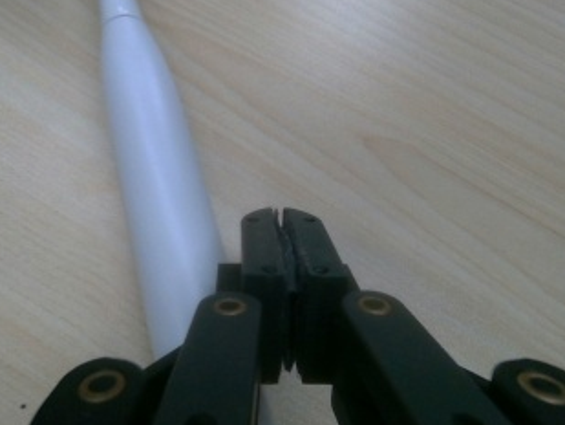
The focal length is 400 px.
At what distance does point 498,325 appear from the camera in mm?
139

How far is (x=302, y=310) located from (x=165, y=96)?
0.092 metres

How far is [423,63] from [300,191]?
85 millimetres

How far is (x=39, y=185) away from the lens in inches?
4.81

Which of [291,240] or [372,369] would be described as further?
[291,240]

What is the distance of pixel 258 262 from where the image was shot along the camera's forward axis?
0.080 metres

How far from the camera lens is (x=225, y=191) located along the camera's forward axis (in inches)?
5.34

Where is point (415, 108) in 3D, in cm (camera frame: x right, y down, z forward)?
(5.3, -4.2, 16.6)

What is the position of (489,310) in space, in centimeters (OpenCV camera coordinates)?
(6.9, 3.3, 14.0)

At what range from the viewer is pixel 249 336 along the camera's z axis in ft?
0.206

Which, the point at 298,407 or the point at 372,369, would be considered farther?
the point at 298,407

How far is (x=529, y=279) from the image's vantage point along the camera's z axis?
0.486 ft

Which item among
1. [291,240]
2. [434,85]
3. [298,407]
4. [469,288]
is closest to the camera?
[291,240]

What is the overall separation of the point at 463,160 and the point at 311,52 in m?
0.074

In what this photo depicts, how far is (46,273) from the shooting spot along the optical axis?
4.45 inches

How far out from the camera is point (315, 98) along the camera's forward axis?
15.8 cm

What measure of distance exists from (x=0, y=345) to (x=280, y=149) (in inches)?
4.25

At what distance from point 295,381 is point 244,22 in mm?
139

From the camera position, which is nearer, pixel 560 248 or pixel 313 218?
pixel 313 218

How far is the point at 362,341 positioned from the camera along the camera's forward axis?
63mm

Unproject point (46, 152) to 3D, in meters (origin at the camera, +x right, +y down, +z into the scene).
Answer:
(-0.080, -0.020, 0.127)

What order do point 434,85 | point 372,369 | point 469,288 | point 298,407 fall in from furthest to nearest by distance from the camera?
point 434,85, point 469,288, point 298,407, point 372,369

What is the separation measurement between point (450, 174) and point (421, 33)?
0.229 feet
